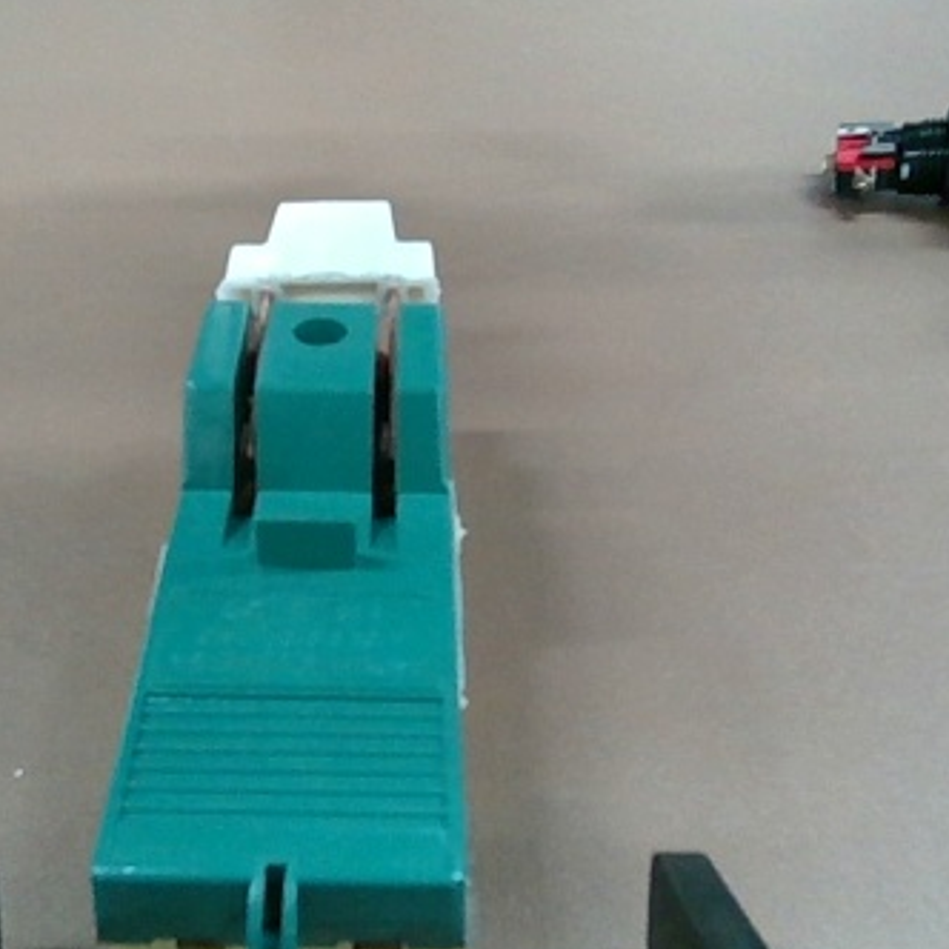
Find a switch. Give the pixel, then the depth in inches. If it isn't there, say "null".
(301, 658), 5.7in
